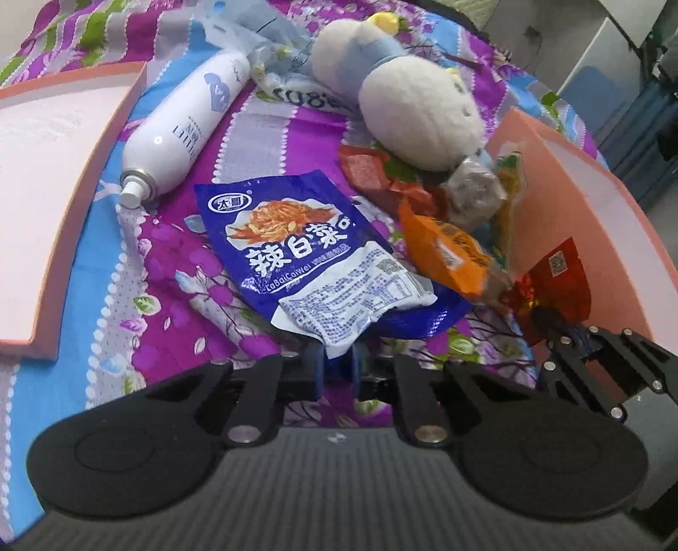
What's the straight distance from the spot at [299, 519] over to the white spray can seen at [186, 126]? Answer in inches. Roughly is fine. 10
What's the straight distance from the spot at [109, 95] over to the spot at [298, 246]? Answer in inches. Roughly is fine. 13
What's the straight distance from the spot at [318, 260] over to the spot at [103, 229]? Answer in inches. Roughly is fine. 7
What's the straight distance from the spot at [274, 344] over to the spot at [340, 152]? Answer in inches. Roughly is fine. 8
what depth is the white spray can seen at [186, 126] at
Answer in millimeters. 210
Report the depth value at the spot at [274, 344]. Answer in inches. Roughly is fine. 7
